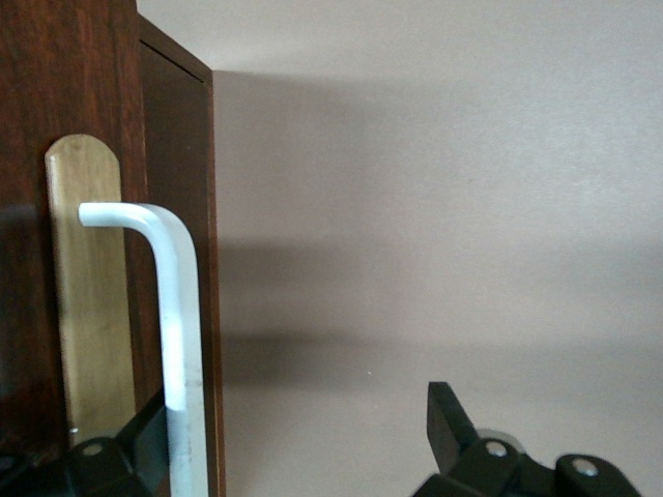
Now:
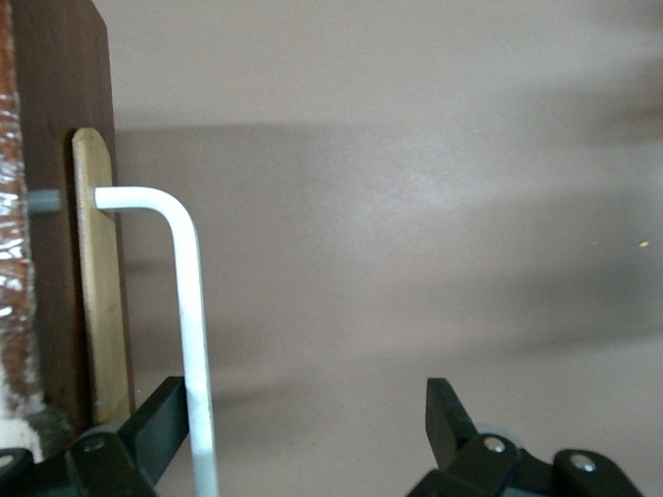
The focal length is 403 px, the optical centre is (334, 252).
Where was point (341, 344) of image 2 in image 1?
[592, 360]
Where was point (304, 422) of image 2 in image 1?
[533, 433]
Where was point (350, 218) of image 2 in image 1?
[632, 218]
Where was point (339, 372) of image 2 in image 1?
[584, 389]
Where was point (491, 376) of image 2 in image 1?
out of view
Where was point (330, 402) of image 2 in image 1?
[568, 419]
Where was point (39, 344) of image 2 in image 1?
moved
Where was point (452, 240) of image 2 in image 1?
out of view
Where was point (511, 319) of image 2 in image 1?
out of view
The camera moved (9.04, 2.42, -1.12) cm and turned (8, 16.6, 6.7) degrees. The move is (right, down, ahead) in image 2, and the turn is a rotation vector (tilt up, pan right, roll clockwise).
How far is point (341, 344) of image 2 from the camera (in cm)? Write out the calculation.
Same point in image 1: (592, 360)
Lens distortion: small
With the camera's turn undone = (592, 360) rotated by (-8, -16.6, -6.7) degrees = (469, 382)
Disparity in x = 469 − 341 = 128 px
Pixels from centre = 469 − 334 = 135 px
Depth = (focal length × move right − pixels from centre × move ahead) ÷ disparity = (403 × 9.04 − 135 × (-1.12)) ÷ 128 = (3643.12 − (-151.2)) ÷ 128 = 3794.32 ÷ 128 = 29.6 cm
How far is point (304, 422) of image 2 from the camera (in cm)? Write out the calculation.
Same point in image 1: (533, 433)
Lens distortion: small
With the camera's turn undone = (533, 433) rotated by (-8, -16.6, -6.7) degrees = (433, 465)
Disparity in x = 433 − 304 = 129 px
Pixels from centre = 433 − 334 = 99 px
Depth = (focal length × move right − pixels from centre × move ahead) ÷ disparity = (403 × 9.04 − 99 × (-1.12)) ÷ 129 = (3643.12 − (-110.88)) ÷ 129 = 3754 ÷ 129 = 29.1 cm
